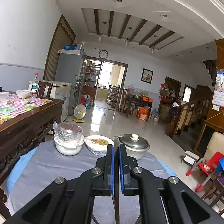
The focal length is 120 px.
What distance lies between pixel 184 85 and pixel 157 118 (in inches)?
91.08

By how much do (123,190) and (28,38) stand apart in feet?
7.14

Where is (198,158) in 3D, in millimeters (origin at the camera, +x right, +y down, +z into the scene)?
(1568, 820, 1554)

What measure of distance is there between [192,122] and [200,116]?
35.3 cm

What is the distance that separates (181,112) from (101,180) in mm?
3430

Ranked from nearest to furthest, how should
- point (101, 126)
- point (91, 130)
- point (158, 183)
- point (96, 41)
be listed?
point (158, 183)
point (91, 130)
point (101, 126)
point (96, 41)

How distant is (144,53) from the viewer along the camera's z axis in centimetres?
442.8

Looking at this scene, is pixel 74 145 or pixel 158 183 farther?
pixel 74 145

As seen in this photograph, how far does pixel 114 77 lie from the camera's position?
4.95 meters

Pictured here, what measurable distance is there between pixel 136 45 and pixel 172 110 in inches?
104.40

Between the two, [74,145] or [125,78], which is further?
[125,78]

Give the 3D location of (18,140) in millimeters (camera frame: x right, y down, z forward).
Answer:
(-441, 128, 411)

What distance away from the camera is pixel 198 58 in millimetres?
3235

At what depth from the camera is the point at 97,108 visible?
4599mm

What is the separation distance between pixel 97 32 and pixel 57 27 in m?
1.60

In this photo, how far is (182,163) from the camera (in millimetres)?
1728

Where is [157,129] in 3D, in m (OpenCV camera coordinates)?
(1.488, 0.556, 3.578)

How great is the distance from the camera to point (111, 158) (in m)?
0.09

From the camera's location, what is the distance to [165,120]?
4.55 metres

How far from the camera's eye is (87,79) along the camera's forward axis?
4.59 m

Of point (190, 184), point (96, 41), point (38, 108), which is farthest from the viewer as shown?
point (96, 41)

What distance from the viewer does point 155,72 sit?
467.1 centimetres

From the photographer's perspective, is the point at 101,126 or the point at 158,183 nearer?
the point at 158,183
